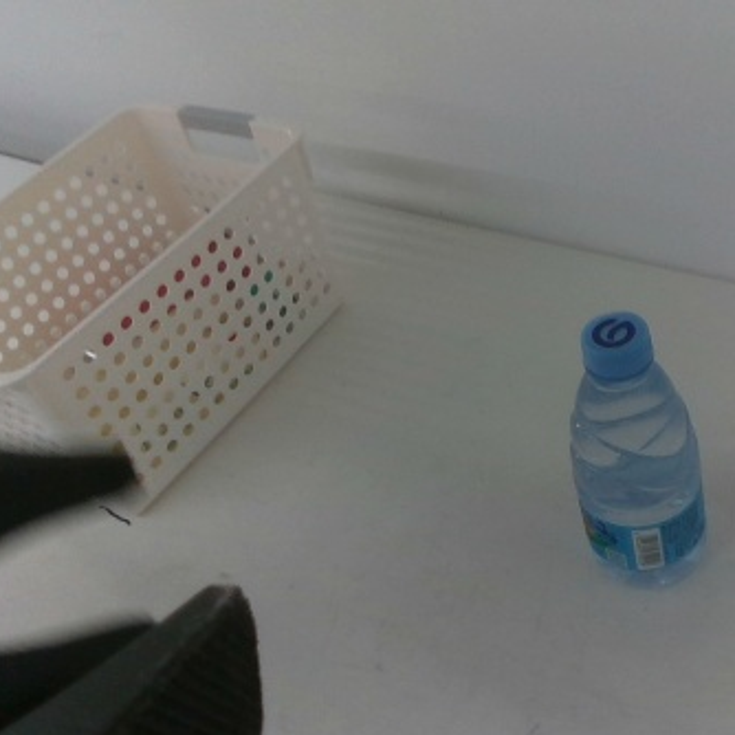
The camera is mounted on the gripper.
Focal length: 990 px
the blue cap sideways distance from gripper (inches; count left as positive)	-1.7
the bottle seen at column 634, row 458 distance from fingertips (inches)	13.8
